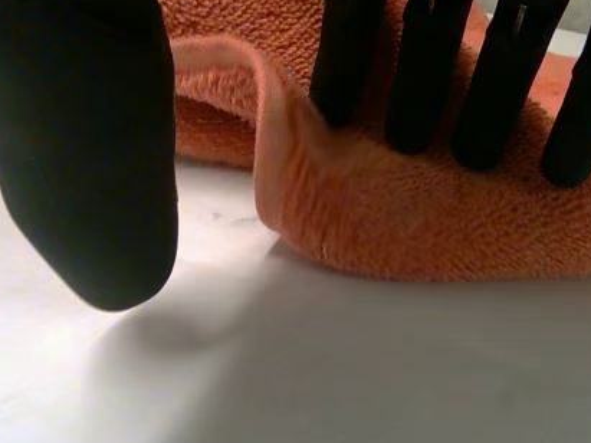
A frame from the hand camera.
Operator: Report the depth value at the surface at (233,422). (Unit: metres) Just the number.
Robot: 0.111
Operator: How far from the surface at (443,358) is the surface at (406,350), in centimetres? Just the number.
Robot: 0.9
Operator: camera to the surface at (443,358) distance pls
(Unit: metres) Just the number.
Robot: 0.129
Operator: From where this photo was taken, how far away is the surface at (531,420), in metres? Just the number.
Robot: 0.115
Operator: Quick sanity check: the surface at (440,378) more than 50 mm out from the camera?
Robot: Yes.
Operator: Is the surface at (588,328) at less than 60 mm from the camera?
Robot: No.
